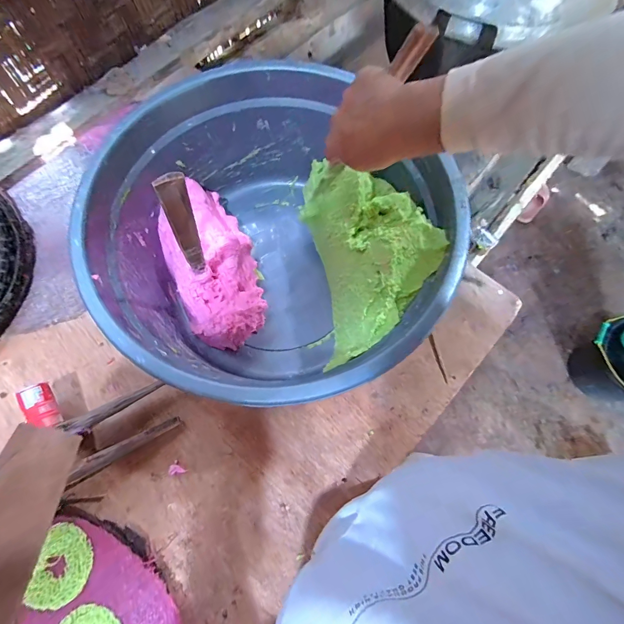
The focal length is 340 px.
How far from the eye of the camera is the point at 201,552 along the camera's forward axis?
0.391 m

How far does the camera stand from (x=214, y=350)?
18.61 inches

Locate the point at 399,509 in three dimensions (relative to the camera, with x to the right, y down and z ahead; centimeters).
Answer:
(6.7, 15.5, 26.7)

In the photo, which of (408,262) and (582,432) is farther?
(582,432)

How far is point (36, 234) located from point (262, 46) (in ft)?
2.404

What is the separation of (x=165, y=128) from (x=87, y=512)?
1.589 feet

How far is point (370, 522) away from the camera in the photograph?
0.945 ft

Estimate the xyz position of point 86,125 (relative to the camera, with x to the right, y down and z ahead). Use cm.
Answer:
(-44.7, -36.6, 64.3)

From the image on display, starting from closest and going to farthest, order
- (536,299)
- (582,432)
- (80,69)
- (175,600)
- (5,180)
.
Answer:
1. (175,600)
2. (5,180)
3. (80,69)
4. (582,432)
5. (536,299)

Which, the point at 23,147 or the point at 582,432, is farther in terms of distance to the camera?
the point at 582,432

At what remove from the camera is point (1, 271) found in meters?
0.466

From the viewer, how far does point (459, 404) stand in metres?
1.367

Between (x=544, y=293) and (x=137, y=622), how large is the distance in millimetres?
1751

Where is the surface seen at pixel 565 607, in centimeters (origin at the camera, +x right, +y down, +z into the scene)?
(11.7, 13.8, 16.3)

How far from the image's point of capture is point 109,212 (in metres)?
0.384

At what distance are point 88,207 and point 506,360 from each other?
1520mm

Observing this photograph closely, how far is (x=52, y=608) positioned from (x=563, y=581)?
49.1 centimetres

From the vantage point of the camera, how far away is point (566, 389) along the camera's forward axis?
4.653 ft

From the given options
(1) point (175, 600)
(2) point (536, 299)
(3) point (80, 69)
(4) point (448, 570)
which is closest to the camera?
(4) point (448, 570)

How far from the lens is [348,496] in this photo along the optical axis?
0.415m

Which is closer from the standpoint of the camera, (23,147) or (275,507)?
(275,507)

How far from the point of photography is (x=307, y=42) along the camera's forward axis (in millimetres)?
912

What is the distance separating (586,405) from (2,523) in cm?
177.4
